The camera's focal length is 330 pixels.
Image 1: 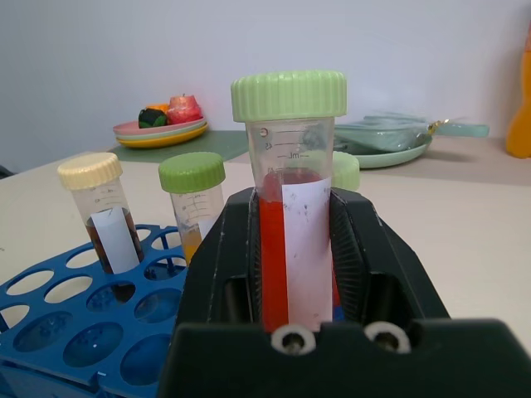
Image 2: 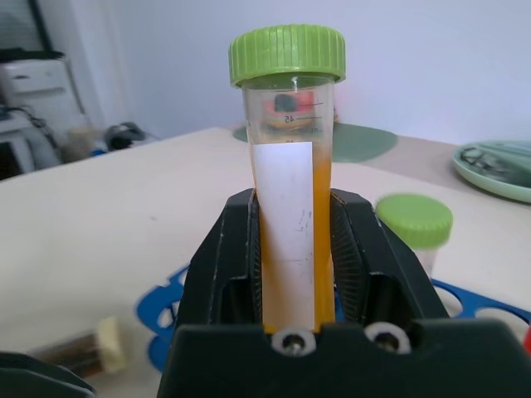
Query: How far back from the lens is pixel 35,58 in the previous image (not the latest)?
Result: 90.5 cm
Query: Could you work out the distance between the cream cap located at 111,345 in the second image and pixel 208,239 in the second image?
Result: 16.5 cm
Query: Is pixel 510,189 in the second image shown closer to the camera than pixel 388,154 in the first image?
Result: Yes
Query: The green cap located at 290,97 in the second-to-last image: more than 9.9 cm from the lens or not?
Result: No
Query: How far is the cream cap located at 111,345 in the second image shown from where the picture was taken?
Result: 19.7 cm
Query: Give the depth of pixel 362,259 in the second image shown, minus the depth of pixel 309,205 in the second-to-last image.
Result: -2.5 cm
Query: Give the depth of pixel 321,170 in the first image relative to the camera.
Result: 9.2 cm
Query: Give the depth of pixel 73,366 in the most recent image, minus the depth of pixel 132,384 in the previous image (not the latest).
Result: 6.3 cm
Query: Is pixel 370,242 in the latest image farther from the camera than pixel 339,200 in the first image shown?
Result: No
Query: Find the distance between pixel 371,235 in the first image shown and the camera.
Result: 7.2 cm
